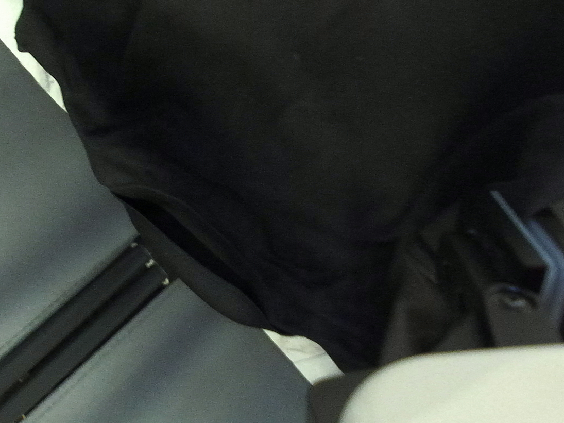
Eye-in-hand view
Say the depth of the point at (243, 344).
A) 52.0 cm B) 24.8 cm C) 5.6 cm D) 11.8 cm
A)
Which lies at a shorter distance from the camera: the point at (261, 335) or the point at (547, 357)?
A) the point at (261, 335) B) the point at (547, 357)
B)
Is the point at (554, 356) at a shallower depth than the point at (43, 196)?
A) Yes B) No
A)
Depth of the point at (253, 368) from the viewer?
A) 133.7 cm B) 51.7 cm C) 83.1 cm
B)
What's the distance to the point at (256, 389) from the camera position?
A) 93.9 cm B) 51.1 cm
B)
